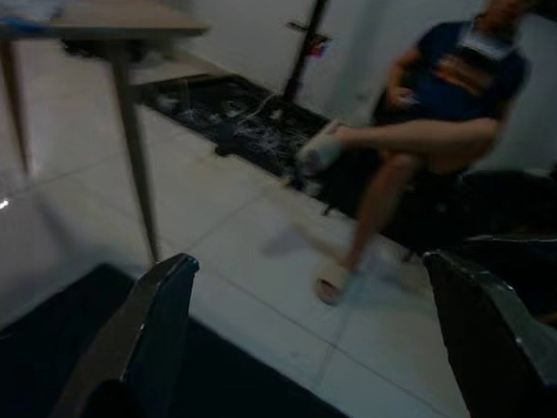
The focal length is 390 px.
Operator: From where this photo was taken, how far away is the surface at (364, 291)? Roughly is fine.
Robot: about 1.34 metres
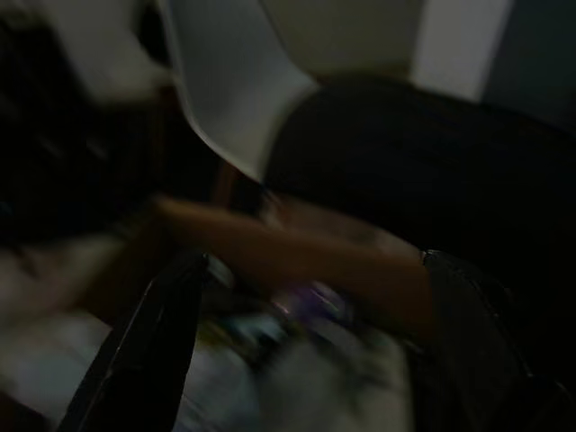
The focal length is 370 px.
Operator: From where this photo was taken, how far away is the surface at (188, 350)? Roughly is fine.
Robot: about 0.09 metres
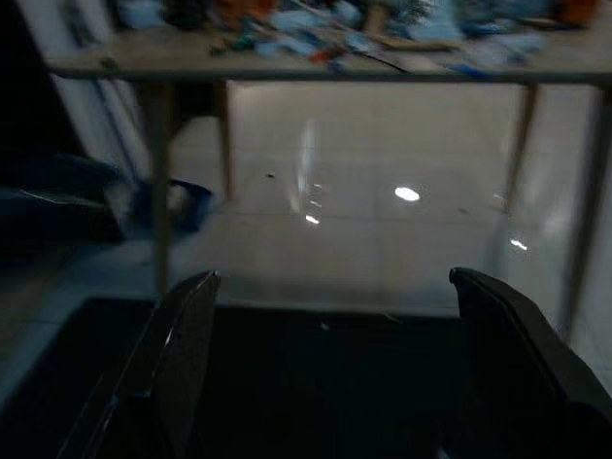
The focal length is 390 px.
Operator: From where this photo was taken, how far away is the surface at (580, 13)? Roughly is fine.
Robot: about 0.79 metres
